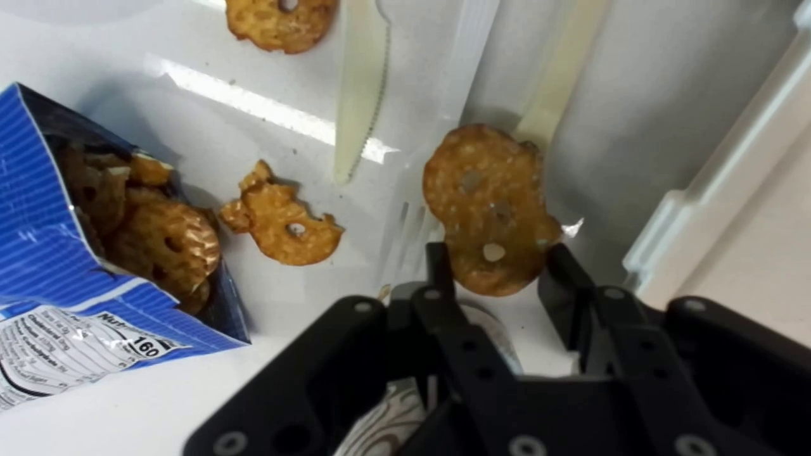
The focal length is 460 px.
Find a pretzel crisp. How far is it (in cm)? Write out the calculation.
Position in the image: (481, 190)
Endpoints: (469, 124), (514, 293)
Size in the image = √((514 − 469)² + (293 − 124)²) = 175 px
Real size ≈ 6.1 cm
Depth = focal length × real size ÷ size in the image = 460 × 6.1 ÷ 175 = 16.0 cm
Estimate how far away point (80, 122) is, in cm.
16.2
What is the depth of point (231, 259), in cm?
20.5
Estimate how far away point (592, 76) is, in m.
0.17
